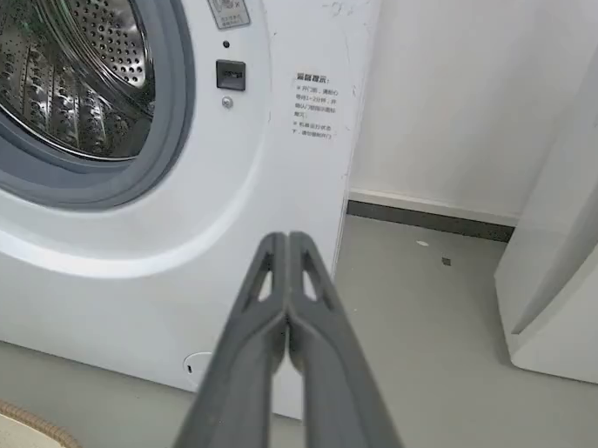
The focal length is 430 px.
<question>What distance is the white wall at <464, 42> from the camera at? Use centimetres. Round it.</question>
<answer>Roughly 74 cm.</answer>
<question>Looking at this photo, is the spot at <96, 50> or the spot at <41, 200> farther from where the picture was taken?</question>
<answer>the spot at <96, 50></answer>
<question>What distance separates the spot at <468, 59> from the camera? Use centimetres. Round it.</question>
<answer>Around 76 cm.</answer>
